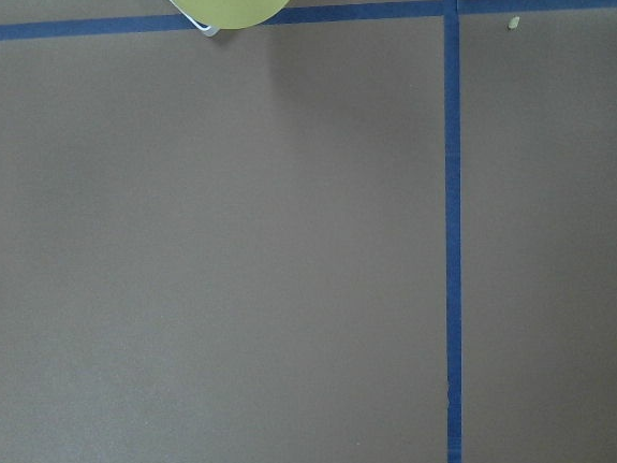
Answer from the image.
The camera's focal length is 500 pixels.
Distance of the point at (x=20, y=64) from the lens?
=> about 13.1 in
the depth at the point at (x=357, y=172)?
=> about 13.2 in
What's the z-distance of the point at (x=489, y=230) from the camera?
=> about 13.3 in
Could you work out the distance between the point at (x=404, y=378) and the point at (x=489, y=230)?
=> about 4.7 in
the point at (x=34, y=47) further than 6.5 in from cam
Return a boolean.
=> true
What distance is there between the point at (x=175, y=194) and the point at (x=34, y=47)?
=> about 5.3 in
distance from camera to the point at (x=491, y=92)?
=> about 12.9 in
